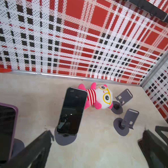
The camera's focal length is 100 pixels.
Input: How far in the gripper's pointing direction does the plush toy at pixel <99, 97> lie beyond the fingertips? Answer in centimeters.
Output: 32.9 centimeters
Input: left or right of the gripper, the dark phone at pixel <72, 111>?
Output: Left
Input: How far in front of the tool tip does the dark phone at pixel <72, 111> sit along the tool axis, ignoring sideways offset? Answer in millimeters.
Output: 184 millimeters
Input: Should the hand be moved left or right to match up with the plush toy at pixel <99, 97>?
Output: Right
